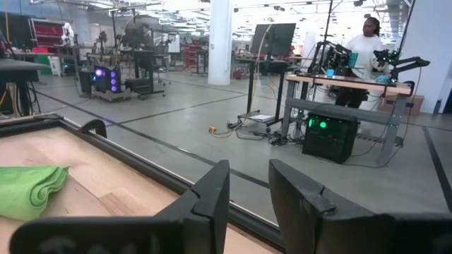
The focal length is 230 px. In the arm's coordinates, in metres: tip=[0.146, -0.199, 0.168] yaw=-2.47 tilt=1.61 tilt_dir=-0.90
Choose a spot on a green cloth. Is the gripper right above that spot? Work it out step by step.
Green cloth: pixel (29, 183)
Going straight down, the gripper lands: below the image
Offset right in the image ≈ -0.301 m
Offset up in the image ≈ 0.210 m
Image right, in the arm's axes = (cos(yaw), sin(yaw)) = (cos(-2.47), sin(-2.47)) = (-0.783, -0.622)
Image up, in the arm's axes = (-sin(yaw), cos(yaw)) = (0.622, -0.783)
Move = offset right × image right + offset up × image up = -0.301 × (-0.783, -0.622) + 0.210 × (0.622, -0.783) = (0.366, 0.023) m
Goal = tip + move = (0.146, -0.199) + (0.366, 0.023) = (0.512, -0.176) m
Distance to move = √(0.366² + 0.023²) = 0.367 m
Lined up (within 0.02 m)? 0.367 ≥ 0.02, so no
